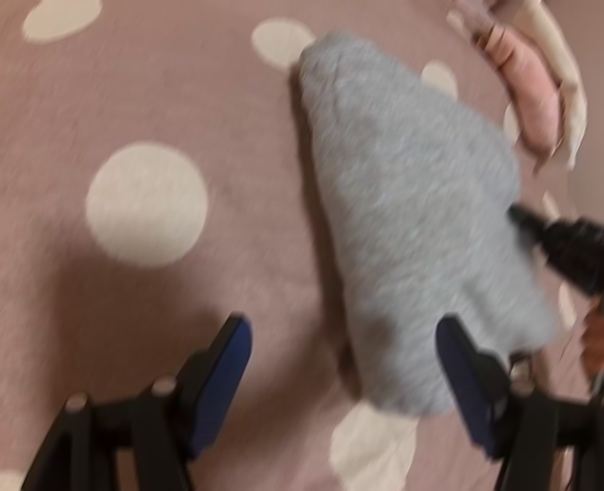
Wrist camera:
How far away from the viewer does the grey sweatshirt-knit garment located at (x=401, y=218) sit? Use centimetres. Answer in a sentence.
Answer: Along the camera's viewing axis, the grey sweatshirt-knit garment located at (x=401, y=218) is 16.5 centimetres out.
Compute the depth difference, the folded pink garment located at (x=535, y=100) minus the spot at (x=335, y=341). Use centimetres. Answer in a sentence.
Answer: Relative to the spot at (x=335, y=341), the folded pink garment located at (x=535, y=100) is further back by 21.0 centimetres.
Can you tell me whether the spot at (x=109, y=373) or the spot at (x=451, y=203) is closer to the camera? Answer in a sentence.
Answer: Of the spot at (x=109, y=373) and the spot at (x=451, y=203), nearest the camera position is the spot at (x=109, y=373).
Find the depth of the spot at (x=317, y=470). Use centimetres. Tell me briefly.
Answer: The spot at (x=317, y=470) sits 13.5 centimetres from the camera.
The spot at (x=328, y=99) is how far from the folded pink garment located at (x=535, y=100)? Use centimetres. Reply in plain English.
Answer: Straight-line distance, the folded pink garment located at (x=535, y=100) to the spot at (x=328, y=99): 40.8 centimetres.
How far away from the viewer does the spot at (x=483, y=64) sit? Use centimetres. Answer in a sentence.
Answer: The spot at (x=483, y=64) lies at roughly 38.1 centimetres from the camera.
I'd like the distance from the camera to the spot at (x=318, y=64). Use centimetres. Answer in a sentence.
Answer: The spot at (x=318, y=64) appears at a camera distance of 20.5 centimetres.
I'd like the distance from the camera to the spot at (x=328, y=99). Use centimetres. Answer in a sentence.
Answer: As far as I can tell, the spot at (x=328, y=99) is 19.3 centimetres from the camera.
